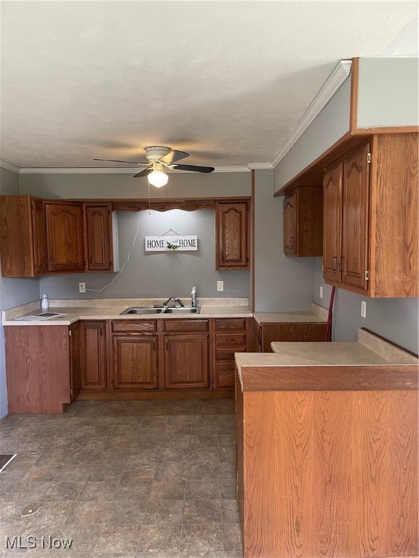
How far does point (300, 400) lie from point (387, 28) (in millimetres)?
1688

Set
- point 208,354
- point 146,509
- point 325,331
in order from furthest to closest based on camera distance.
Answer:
point 208,354 > point 325,331 > point 146,509

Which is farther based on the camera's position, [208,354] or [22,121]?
[208,354]

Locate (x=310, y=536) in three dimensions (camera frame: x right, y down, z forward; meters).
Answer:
(0.51, 1.31, 1.86)

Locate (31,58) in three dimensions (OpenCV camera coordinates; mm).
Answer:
(-818, -1016, 1691)

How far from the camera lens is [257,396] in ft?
6.04

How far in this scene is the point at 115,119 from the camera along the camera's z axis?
248cm

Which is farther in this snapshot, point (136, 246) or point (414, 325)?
point (136, 246)

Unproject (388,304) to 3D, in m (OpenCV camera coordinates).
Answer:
(1.10, 0.15, 2.26)

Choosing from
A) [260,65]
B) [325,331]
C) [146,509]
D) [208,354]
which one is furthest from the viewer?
[208,354]

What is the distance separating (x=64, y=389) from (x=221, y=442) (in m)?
1.69

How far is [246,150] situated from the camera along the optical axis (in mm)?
3342

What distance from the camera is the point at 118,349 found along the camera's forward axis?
3986 mm

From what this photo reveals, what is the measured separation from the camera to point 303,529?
73.3 inches

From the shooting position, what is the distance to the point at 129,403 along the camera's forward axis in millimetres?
3955

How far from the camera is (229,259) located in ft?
13.8

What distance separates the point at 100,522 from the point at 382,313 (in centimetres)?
216

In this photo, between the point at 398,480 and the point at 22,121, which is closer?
the point at 398,480

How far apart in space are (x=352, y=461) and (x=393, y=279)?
0.93 metres

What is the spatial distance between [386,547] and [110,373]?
2929 millimetres

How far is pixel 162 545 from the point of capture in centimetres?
204

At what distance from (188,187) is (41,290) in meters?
2.19

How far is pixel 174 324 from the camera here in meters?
3.97
